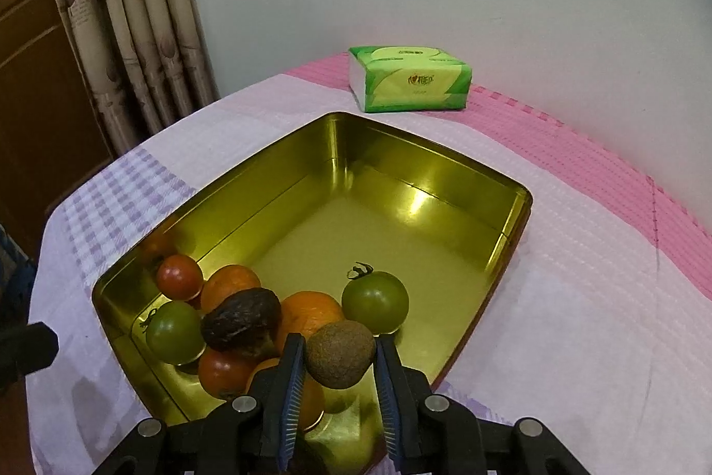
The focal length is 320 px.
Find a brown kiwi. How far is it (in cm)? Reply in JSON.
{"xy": [340, 355], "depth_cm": 10.5}
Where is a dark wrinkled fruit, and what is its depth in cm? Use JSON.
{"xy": [241, 321], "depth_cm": 12.9}
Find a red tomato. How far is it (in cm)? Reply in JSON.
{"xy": [179, 276], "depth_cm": 18.1}
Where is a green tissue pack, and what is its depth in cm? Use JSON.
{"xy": [410, 78], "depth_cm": 30.6}
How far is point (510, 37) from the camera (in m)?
0.309
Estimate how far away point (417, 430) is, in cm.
7.0
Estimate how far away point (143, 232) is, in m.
0.237
